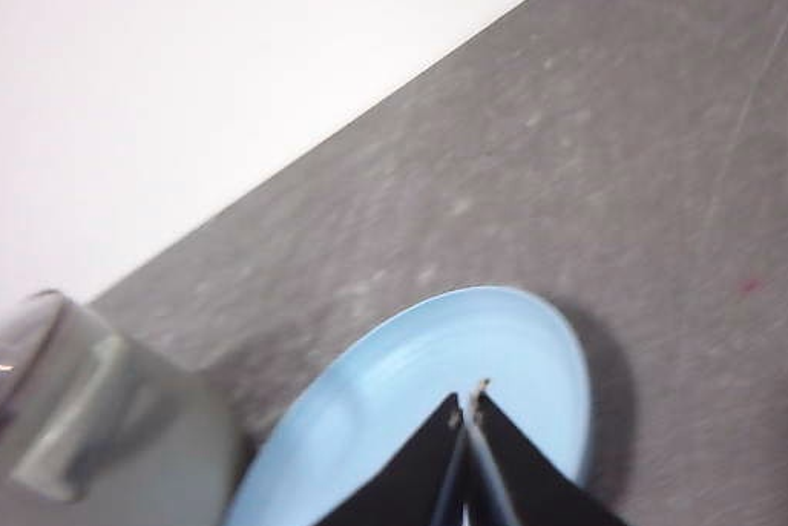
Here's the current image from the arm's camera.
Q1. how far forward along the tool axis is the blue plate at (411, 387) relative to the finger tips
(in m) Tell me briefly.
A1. Something like 0.200 m.

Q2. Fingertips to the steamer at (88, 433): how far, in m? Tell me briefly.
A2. My estimate: 0.213 m.

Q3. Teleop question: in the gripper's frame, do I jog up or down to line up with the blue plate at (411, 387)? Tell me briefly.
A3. It's down in the gripper's frame.

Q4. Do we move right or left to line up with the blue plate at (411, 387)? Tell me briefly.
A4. I'm going with left.

